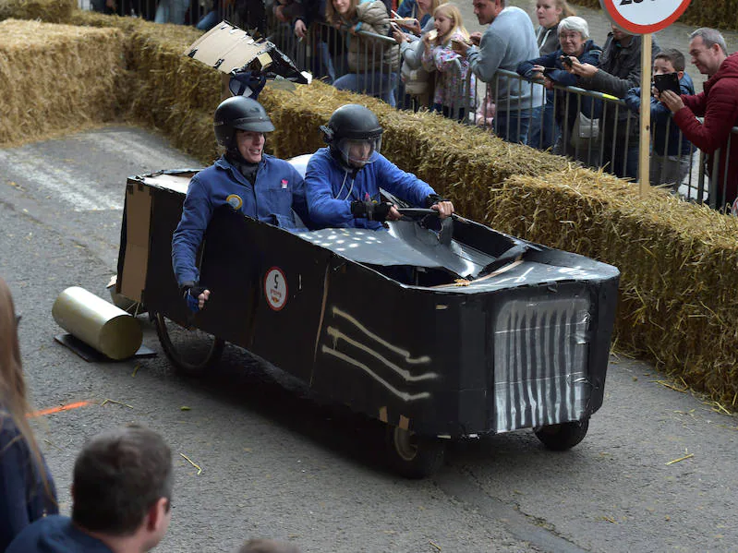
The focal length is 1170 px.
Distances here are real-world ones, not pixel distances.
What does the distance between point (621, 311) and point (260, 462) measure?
311cm

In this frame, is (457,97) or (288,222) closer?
(288,222)

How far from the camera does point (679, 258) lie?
25.3 ft

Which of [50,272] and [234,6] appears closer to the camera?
[50,272]

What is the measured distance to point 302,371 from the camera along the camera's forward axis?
265 inches

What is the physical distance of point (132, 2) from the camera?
60.9 feet

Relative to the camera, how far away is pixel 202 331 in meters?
8.17

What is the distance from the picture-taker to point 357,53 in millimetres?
13133

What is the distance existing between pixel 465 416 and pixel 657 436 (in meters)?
1.67

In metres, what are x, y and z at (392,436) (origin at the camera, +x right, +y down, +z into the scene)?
(0.13, 0.88, 6.46)

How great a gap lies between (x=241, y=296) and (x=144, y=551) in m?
4.08

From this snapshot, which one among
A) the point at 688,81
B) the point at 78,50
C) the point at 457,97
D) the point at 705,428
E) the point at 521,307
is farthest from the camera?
the point at 78,50

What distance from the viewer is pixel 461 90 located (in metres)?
11.5

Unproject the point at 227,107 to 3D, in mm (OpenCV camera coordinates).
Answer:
(-878, -1050, 7275)

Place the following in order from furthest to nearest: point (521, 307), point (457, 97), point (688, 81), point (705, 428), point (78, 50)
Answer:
point (78, 50), point (457, 97), point (688, 81), point (705, 428), point (521, 307)

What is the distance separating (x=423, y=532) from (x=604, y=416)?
206 centimetres

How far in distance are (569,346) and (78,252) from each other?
18.6 ft

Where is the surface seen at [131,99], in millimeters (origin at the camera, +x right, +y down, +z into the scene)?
(-3239, -2419, 15983)

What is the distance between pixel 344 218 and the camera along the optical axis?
7297mm

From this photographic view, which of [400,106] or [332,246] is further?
[400,106]

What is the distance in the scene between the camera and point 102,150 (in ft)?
47.5

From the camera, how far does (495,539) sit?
19.0 feet

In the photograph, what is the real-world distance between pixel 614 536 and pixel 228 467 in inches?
84.3
